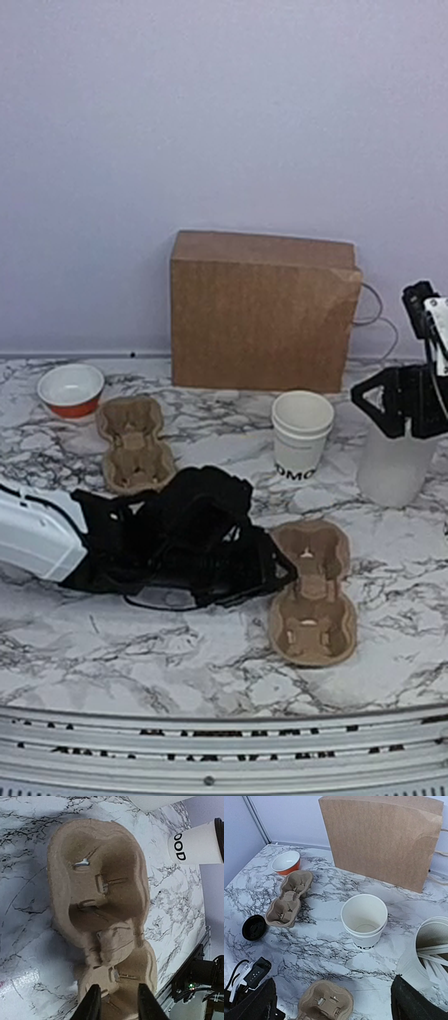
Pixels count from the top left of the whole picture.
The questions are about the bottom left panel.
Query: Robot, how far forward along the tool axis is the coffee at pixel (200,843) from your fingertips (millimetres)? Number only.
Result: 217
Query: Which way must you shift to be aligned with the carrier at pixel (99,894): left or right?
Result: left
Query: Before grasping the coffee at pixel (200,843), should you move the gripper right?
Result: Yes.
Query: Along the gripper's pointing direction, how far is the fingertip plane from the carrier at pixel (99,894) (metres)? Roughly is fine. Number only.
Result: 0.10
